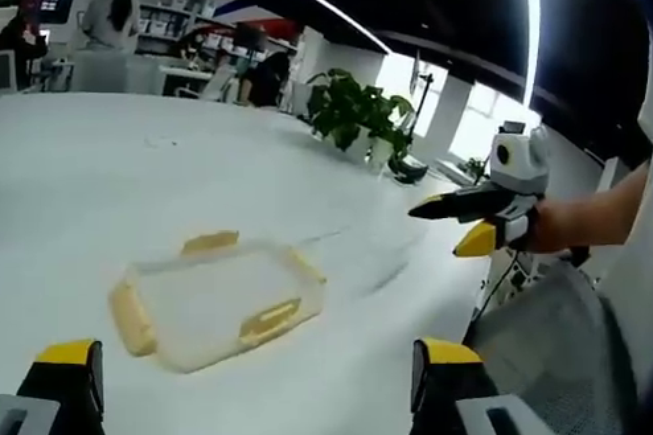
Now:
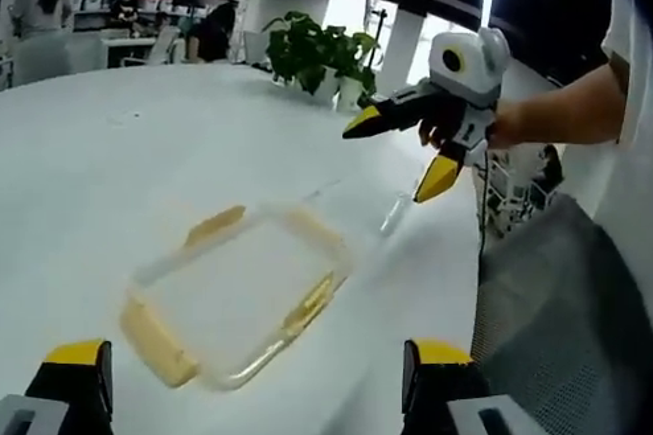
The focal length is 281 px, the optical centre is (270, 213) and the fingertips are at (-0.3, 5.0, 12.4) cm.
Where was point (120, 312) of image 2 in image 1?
[111, 289]
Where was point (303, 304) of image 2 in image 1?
[259, 317]
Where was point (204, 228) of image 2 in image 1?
[199, 242]
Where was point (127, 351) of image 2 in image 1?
[109, 320]
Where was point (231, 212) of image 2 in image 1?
[226, 234]
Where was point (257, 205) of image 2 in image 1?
[256, 237]
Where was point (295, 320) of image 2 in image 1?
[251, 331]
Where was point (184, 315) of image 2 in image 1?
[161, 305]
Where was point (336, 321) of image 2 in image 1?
[295, 345]
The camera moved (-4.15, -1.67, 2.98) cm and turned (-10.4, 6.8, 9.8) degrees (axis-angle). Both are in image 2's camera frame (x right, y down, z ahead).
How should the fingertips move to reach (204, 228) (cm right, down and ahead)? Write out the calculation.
In image 1: (199, 242)
Lens distortion: small
With the camera's turn undone = (199, 242) rotated by (10.4, -6.8, -9.8) degrees = (165, 206)
Shift in x = 165 − 204 = -39 px
Pixels from centre = 165 − 270 = -105 px
Depth = (focal length × move right − pixels from centre × move ahead) ÷ shift = (281 × (-4.15) − (-105) × 2.98) ÷ (-39) = (-1166.15 − (-312.9)) ÷ (-39) = -853.25 ÷ (-39) = 21.9 cm
Right of the camera = (x − centre x) × depth ÷ focal length = (204 − 270) × 21.9 ÷ 281 = -5.1 cm
Down from the camera = (y − centre y) × depth ÷ focal length = (228 − 213) × 21.9 ÷ 281 = 1.2 cm
From the fingertips = (right, down, depth) − fingertips = (-5.1, 1.2, 21.9) − (-0.3, 5.0, 12.4) = (-4.8, -3.8, 9.5) cm
Between the fingers? no
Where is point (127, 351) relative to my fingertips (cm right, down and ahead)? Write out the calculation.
In image 1: (109, 320)
Lens distortion: noticeable, but triangulation still works here
With the camera's turn undone = (109, 320) rotated by (10.4, -6.8, -9.8) degrees = (90, 299)
Shift in y = 299 − 351 = -52 px
Pixels from centre = 299 − 213 = 86 px
Depth = (focal length × move down − pixels from centre × move ahead) ÷ shift = (281 × (-1.67) − 86 × 2.98) ÷ (-52) = (-469.27 − 256.28) ÷ (-52) = -725.55 ÷ (-52) = 14.0 cm
Right of the camera ≈ -8.8 cm
Down from the camera ≈ 8.5 cm
From the fingertips = (right, down, depth) − fingertips = (-8.8, 8.5, 14.0) − (-0.3, 5.0, 12.4) = (-8.5, 3.5, 1.6) cm
Between the fingers? no
